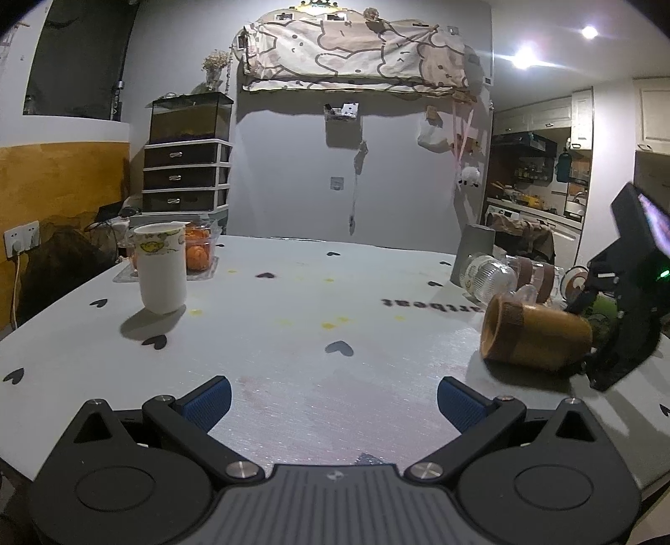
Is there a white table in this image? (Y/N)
Y.
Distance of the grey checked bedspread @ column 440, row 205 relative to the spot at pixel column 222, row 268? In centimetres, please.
Not visible.
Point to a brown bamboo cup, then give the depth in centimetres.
column 536, row 336, 27.0 cm
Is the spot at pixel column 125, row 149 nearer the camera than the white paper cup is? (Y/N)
N.
